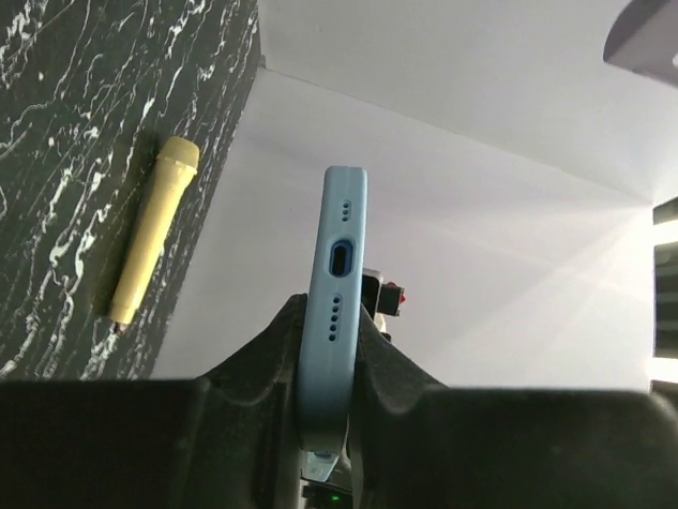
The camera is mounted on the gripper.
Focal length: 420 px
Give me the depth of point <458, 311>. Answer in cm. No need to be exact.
87 cm
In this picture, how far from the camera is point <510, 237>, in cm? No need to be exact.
92 cm
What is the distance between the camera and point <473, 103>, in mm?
852 mm
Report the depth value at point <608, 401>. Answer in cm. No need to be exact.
3 cm
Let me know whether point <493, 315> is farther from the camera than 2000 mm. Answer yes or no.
No
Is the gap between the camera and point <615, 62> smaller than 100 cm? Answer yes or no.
Yes
